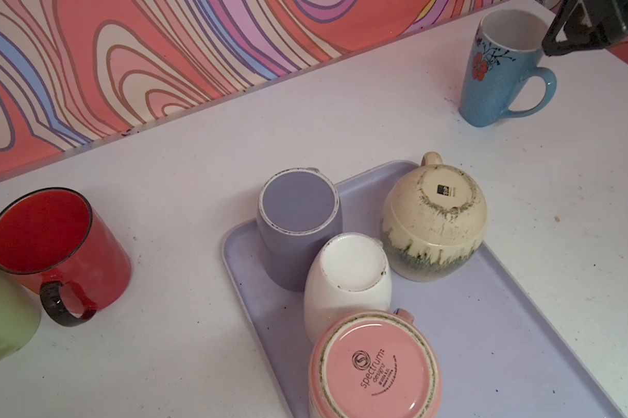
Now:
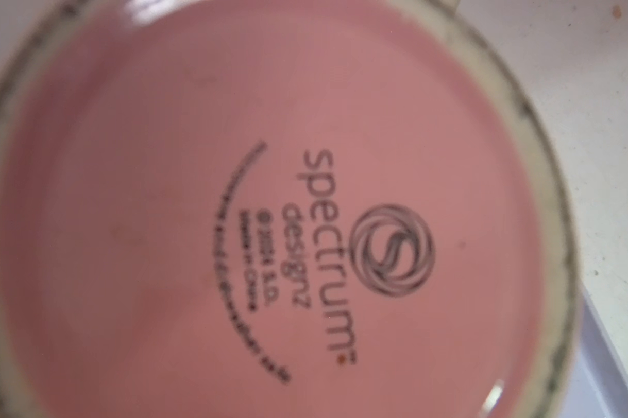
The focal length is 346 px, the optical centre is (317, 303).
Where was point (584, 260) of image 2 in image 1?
[573, 343]
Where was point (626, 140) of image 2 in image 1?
[581, 283]
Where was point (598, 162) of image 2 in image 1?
[569, 295]
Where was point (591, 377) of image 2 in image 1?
[591, 402]
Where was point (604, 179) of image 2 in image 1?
[574, 303]
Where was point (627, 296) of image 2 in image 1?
[602, 360]
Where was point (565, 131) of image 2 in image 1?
[548, 281]
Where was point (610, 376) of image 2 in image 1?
[600, 399]
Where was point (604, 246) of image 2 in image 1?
[582, 335]
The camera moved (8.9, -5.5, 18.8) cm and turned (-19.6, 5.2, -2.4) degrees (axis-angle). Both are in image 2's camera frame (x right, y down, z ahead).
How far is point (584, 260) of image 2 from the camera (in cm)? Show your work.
Same point in image 1: (573, 343)
Lens distortion: small
Corrected for the turn = (573, 343) rotated by (19.6, -5.2, 2.4) degrees = (531, 234)
Parallax in x = 531 − 584 = -53 px
Pixels from centre = 531 − 317 = 214 px
Depth = (focal length × move right − pixels from centre × move ahead) ÷ parallax = (346 × 8.9 − 214 × 18.8) ÷ (-53) = (3079.4 − 4023.2) ÷ (-53) = -943.8 ÷ (-53) = 17.8 cm
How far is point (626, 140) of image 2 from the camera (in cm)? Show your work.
Same point in image 1: (581, 283)
Lens distortion: small, but non-square pixels can throw off triangulation
Depth by eye ≈ 19.0 cm
